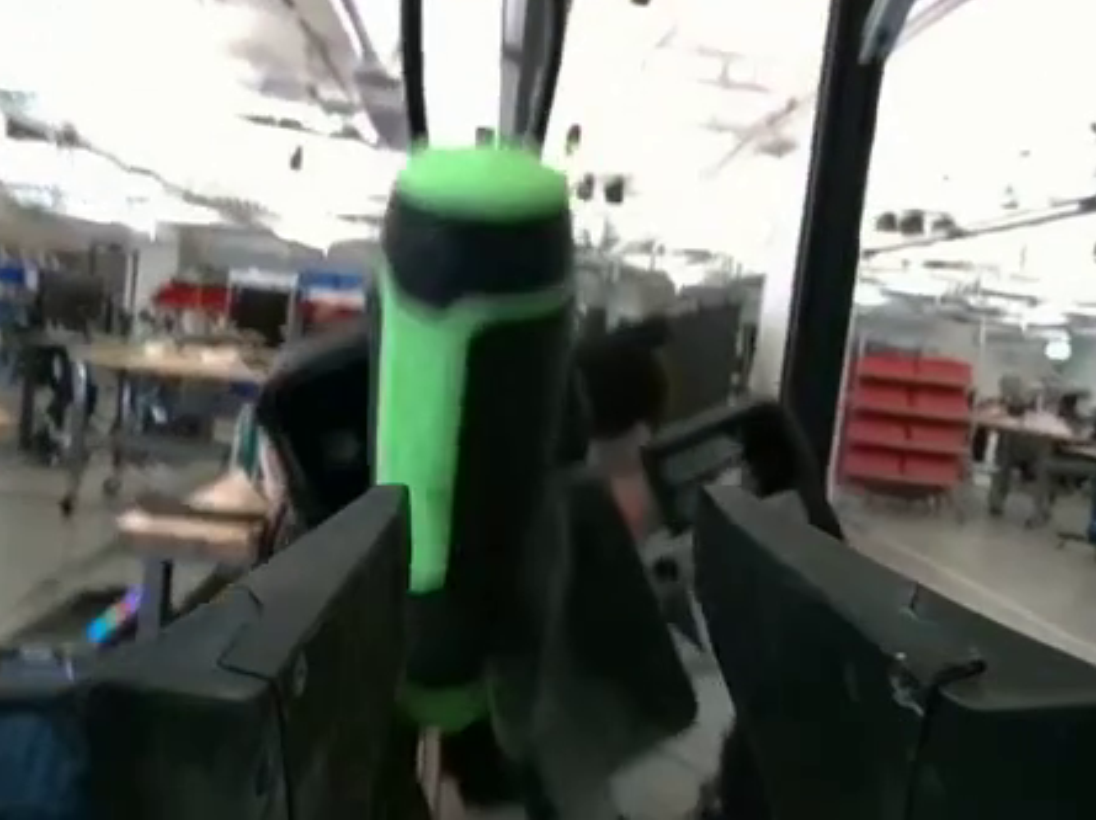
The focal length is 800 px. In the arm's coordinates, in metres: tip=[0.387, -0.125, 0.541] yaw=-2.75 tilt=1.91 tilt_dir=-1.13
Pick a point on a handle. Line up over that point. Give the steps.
Handle: at (466, 427)
Where the gripper would land: (563, 522)
Gap right in the image ≈ -0.014 m
Gap up in the image ≈ 0.007 m
Image right, in the arm's axes = (cos(yaw), sin(yaw)) = (cos(-2.75), sin(-2.75)) = (-0.924, -0.382)
Image up, in the arm's axes = (-sin(yaw), cos(yaw)) = (0.382, -0.924)
Move = gap right · image right + gap up · image up = -0.014 · (-0.924, -0.382) + 0.007 · (0.382, -0.924) = (0.016, -0.001) m
Goal = tip + move = (0.387, -0.125) + (0.016, -0.001) = (0.403, -0.126) m
Length of the move = √(0.016² + (-0.001)²) = 0.016 m
Lined up before moving (within 0.02 m)? 0.016 < 0.02, so yes
